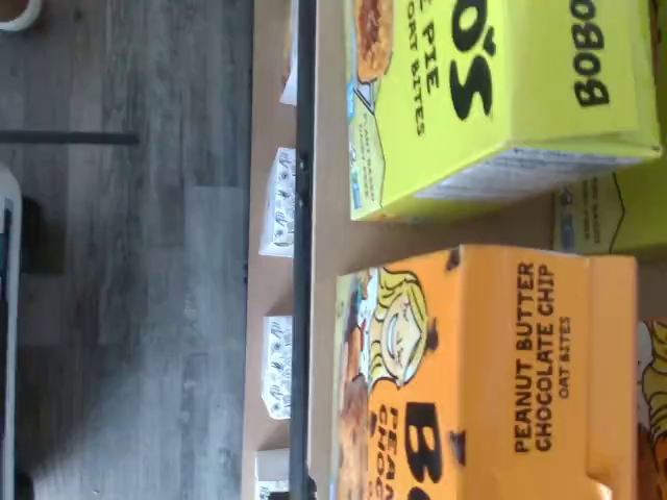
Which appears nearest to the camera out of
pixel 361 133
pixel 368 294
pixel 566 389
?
pixel 566 389

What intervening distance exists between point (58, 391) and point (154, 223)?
0.285m

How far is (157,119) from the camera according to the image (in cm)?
100.1

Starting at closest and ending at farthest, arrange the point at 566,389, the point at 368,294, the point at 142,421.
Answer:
the point at 566,389 < the point at 368,294 < the point at 142,421

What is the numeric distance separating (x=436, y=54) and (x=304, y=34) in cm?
17.2

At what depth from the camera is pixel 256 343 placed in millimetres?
923

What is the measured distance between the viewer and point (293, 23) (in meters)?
0.837

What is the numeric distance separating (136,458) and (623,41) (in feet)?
3.070

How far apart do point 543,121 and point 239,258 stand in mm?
872

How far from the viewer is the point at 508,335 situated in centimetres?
15.7

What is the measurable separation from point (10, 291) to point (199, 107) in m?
0.449

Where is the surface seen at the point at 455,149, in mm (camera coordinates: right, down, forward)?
(34, -34, 191)

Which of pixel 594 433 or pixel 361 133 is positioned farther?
pixel 361 133

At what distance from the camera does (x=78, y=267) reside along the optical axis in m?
0.957

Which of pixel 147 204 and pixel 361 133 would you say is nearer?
pixel 361 133

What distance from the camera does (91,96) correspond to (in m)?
0.987

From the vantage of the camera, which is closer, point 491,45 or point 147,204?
point 491,45

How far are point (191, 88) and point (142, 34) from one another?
0.369 feet

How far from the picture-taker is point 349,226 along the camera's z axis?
305mm

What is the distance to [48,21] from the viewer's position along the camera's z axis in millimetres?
989

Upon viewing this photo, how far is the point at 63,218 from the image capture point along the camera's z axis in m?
0.960

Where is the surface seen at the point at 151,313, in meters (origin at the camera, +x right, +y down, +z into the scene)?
(-0.294, 0.079, 0.971)

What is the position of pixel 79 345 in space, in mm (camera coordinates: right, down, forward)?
(-393, 125, 947)
